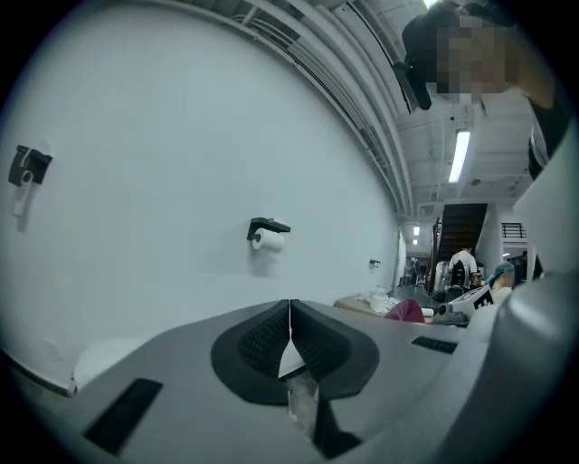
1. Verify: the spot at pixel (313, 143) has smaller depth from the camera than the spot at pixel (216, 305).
no
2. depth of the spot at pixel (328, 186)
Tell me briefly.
Looks like 101.9 cm.
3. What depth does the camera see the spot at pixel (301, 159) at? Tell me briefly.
About 83.0 cm.
